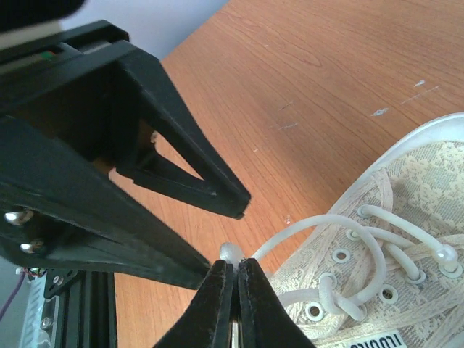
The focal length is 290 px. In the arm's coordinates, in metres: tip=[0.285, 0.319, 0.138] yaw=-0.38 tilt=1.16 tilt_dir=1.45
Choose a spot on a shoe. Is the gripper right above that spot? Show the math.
Shoe: at (374, 279)
Spot straight below the gripper: (293, 305)
Error right in the image ≈ 0.035 m
Error up in the image ≈ 0.012 m
Image right, in the arm's axes = (cos(yaw), sin(yaw)) = (cos(-0.38), sin(-0.38)) = (0.929, -0.371)
Image up, in the arm's axes = (-sin(yaw), cos(yaw)) = (0.371, 0.929)
Move = error right · image right + error up · image up = 0.035 · (0.929, -0.371) + 0.012 · (0.371, 0.929) = (0.037, -0.002) m
Target = tip + move = (0.285, 0.319) + (0.037, -0.002) = (0.322, 0.317) m
Length of the move = √(0.037² + (-0.002)²) = 0.037 m
Lined up (within 0.02 m)? 0.037 ≥ 0.02, so no
